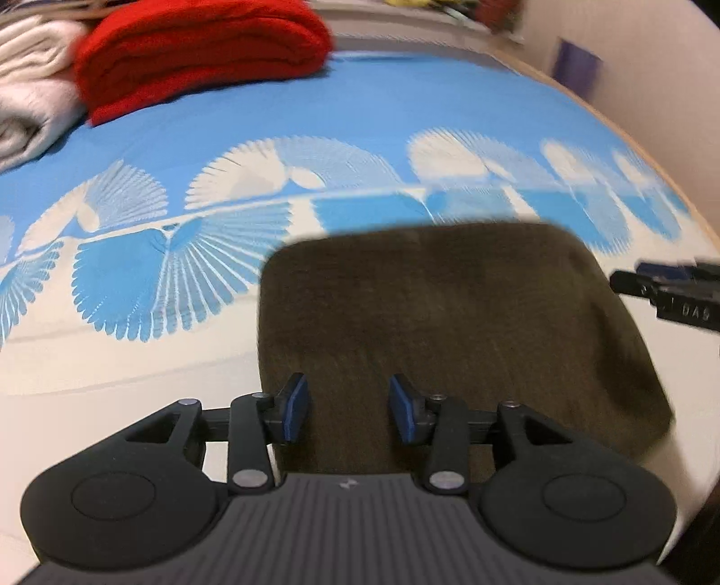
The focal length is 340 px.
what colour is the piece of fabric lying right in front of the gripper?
it's a dark brown.
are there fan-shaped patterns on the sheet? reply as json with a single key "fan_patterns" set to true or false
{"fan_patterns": true}
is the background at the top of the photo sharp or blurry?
a bit blurry
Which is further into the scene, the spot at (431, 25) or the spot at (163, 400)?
The spot at (431, 25).
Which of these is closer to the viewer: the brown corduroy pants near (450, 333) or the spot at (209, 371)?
The brown corduroy pants near (450, 333).
